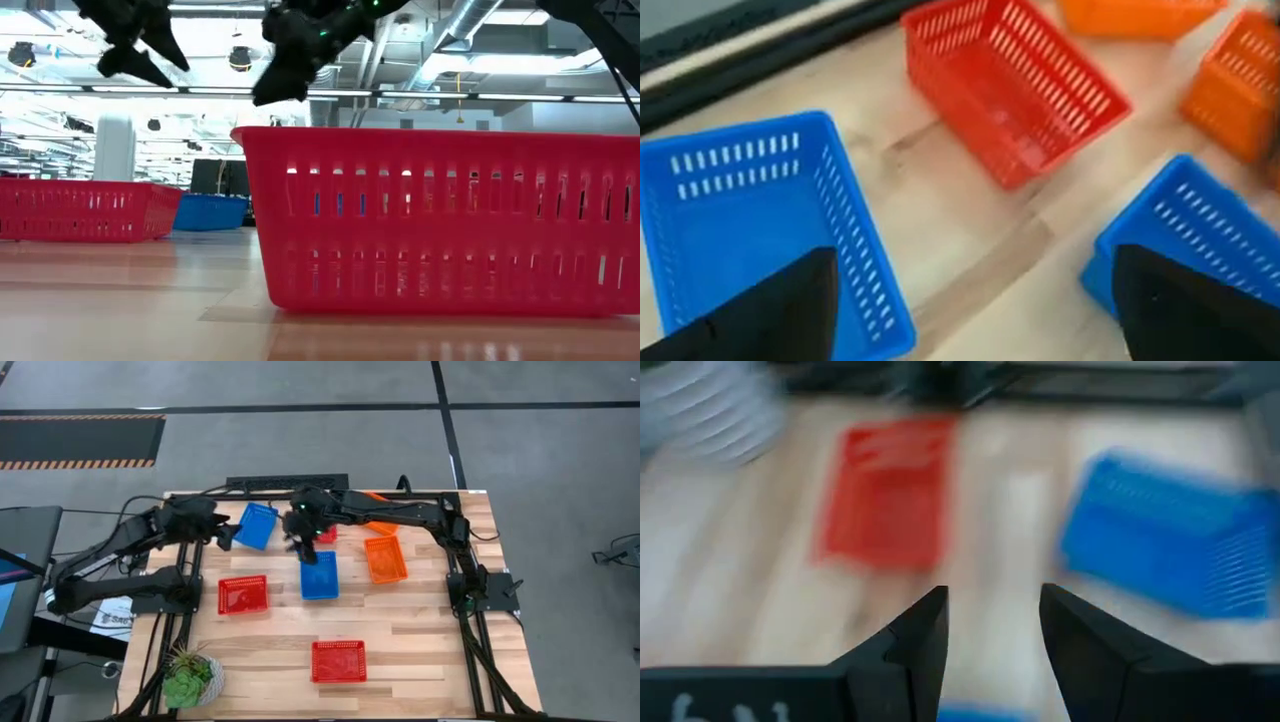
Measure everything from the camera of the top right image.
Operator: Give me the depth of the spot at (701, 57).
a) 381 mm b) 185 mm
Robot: a
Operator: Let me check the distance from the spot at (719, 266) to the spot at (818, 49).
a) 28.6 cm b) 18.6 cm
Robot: b
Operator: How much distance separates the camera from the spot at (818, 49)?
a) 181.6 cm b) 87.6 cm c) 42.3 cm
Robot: c
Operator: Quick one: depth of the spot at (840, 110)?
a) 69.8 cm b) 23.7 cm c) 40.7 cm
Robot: c
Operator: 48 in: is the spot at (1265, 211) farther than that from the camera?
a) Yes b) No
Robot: b
